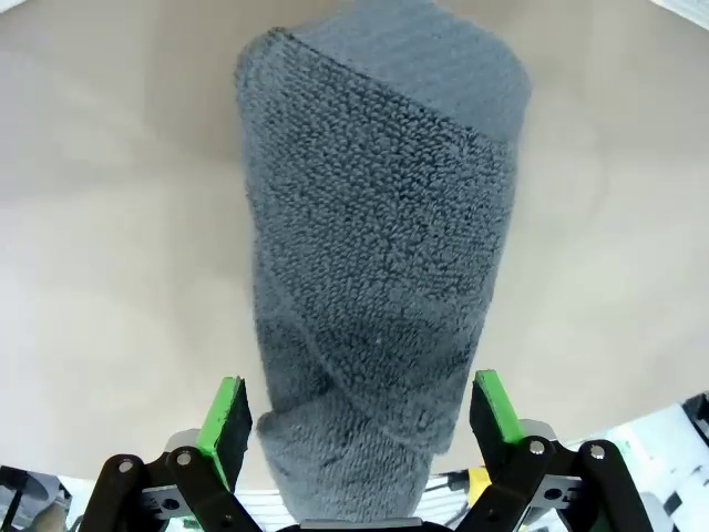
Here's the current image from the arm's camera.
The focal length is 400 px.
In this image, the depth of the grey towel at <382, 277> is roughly 10 cm.
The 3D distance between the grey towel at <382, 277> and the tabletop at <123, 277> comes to 13 cm.
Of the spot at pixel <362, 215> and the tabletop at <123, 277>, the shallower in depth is the spot at pixel <362, 215>.
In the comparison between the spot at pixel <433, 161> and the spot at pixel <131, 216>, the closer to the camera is the spot at pixel <433, 161>.
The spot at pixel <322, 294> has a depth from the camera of 10 cm.
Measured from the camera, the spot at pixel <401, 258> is 10 cm away.
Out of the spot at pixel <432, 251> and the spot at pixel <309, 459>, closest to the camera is the spot at pixel <432, 251>.
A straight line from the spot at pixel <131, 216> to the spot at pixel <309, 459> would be 12 cm long.
